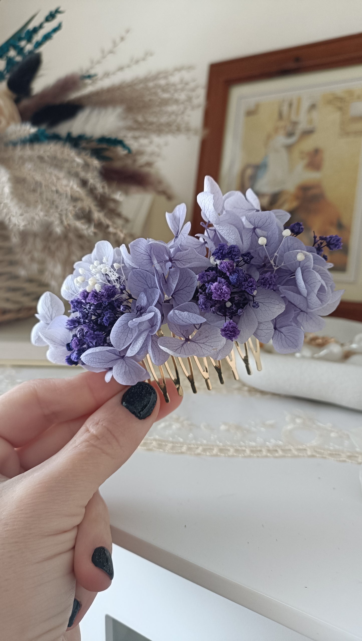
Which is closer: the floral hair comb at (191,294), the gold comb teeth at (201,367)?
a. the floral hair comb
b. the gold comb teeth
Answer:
a
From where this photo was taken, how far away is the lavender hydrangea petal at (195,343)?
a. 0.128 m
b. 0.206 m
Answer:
b
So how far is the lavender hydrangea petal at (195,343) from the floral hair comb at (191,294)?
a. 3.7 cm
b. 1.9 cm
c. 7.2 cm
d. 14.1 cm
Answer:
b
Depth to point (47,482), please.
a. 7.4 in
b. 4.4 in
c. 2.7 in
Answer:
a
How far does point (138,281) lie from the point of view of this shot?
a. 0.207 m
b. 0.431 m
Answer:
a
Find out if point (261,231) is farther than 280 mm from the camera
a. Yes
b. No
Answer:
b
